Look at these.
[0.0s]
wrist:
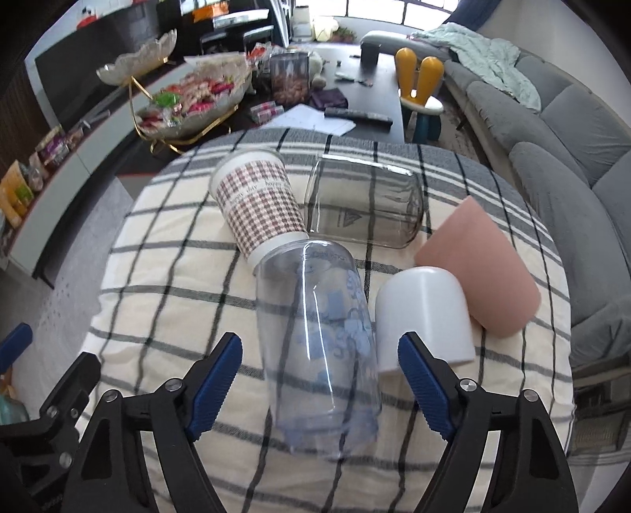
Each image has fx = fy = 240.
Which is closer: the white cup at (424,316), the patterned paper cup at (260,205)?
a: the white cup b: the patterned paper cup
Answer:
a
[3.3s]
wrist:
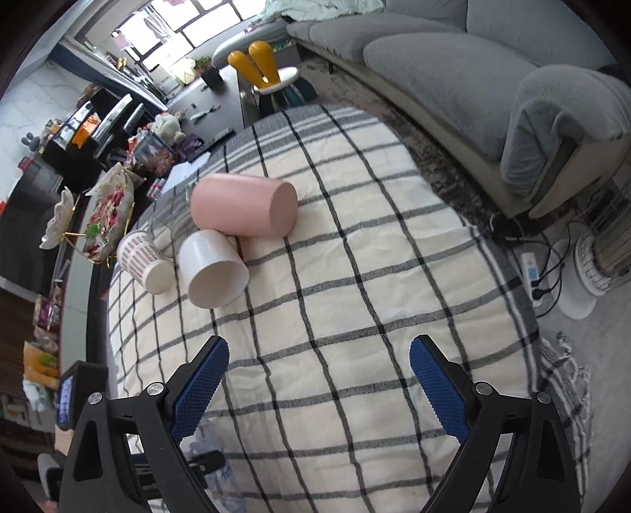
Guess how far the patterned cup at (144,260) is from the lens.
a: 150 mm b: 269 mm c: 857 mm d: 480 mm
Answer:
b
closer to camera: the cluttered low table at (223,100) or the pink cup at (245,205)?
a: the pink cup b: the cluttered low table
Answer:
a
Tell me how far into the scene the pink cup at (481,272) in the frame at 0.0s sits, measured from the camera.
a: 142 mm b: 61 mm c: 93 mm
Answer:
a
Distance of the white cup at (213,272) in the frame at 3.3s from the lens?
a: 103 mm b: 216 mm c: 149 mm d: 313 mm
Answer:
b
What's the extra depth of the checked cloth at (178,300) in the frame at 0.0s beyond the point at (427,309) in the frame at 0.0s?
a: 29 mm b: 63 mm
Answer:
b
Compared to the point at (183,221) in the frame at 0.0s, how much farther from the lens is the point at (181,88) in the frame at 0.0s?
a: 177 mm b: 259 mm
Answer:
a
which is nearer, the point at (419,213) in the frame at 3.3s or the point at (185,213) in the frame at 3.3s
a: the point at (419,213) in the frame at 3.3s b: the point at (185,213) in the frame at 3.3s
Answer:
a
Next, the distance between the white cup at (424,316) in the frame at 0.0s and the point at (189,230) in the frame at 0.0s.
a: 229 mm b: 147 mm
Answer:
a
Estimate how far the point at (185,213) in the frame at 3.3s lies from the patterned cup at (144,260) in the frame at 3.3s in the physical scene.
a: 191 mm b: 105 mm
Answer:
b
